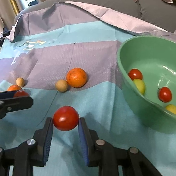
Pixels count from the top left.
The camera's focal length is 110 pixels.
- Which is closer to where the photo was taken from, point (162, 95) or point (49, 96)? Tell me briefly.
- Between point (162, 95) and point (49, 96), the one closer to the camera is point (162, 95).
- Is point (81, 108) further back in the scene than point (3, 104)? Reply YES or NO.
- YES
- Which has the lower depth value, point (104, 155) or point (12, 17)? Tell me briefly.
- Of point (12, 17) and point (104, 155), the one nearer the lens is point (104, 155).
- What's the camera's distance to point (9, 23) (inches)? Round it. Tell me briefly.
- Point (9, 23) has a depth from the camera of 35 inches.
